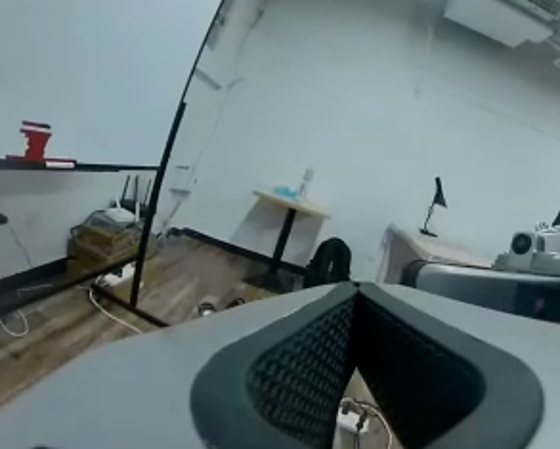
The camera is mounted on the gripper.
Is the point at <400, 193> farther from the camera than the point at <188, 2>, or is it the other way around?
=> point at <400, 193>
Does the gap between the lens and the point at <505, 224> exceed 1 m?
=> Yes.
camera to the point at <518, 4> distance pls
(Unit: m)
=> 1.36
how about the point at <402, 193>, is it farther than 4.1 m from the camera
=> No.
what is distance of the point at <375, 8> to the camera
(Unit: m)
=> 2.16
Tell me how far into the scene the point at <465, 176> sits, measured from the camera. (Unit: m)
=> 2.44
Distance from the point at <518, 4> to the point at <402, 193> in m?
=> 2.04
